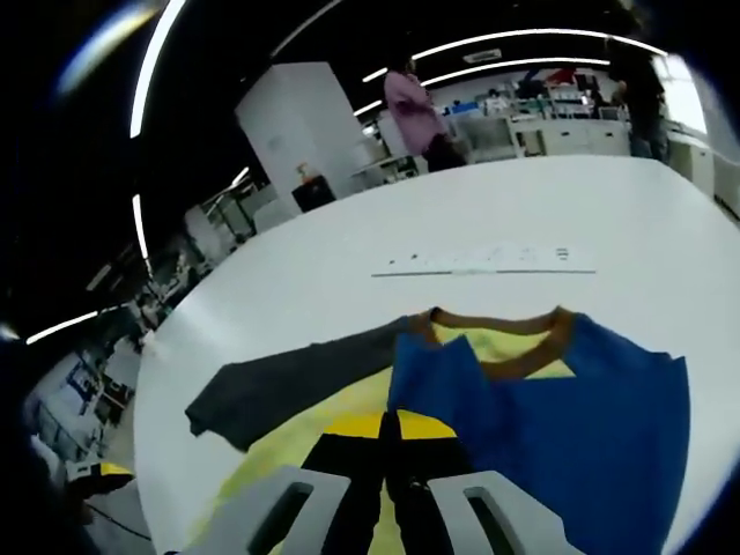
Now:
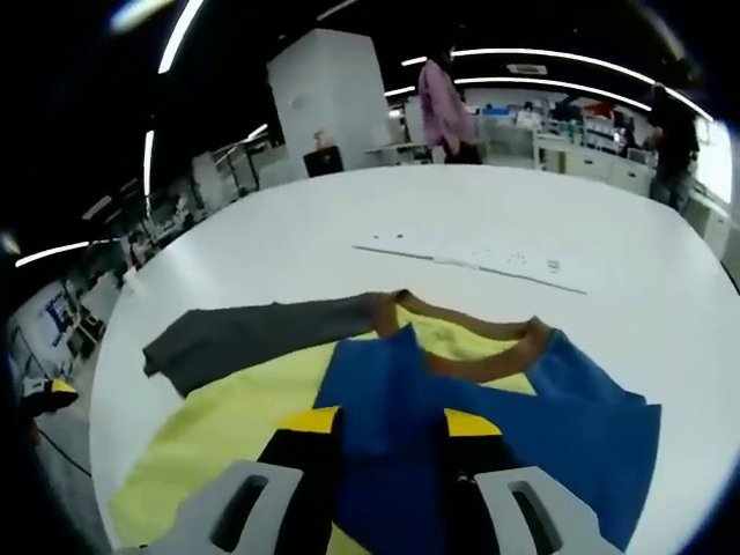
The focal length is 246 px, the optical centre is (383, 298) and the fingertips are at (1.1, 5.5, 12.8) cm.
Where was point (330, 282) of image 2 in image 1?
[361, 314]
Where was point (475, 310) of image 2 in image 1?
[502, 312]
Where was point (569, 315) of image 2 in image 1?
[587, 297]
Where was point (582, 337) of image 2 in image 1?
[602, 315]
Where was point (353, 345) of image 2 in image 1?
[408, 367]
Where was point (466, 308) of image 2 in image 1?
[493, 312]
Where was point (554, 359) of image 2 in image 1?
[584, 339]
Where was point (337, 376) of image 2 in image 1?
[399, 399]
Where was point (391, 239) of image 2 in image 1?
[407, 261]
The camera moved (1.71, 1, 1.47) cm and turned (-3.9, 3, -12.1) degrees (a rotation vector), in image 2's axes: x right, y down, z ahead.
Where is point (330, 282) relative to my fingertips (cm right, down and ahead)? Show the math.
Same point in image 1: (361, 314)
Lens distortion: too large to triangulate
Depth by eye ≈ 27.2 cm
Right of the camera = (x - centre x) · depth / focal length = (330 - 383) · 27.2 / 246 = -5.9 cm
Down from the camera = (y - centre y) · depth / focal length = (282 - 298) · 27.2 / 246 = -1.8 cm
From the fingertips = (right, down, depth) - fingertips = (-5.9, -1.8, 27.2) - (1.1, 5.5, 12.8) = (-7.0, -7.3, 14.4) cm
Would the fingertips close on that exact spot? no
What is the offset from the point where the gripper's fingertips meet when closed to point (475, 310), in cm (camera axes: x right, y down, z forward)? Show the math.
Same point in image 1: (502, 312)
Lens distortion: small
Without the rotation = (502, 312) rotated by (3.9, -3, 12.1) degrees = (482, 318)
Disparity in y = 318 - 310 = 8 px, too small to triangulate
Depth by eye ≈ 19.3 cm
Right of the camera ≈ 7.6 cm
Down from the camera ≈ 1.0 cm
From the fingertips = (right, down, depth) - fingertips = (7.6, 1.0, 19.3) - (1.1, 5.5, 12.8) = (6.5, -4.5, 6.5) cm
Would the fingertips close on that exact spot? no
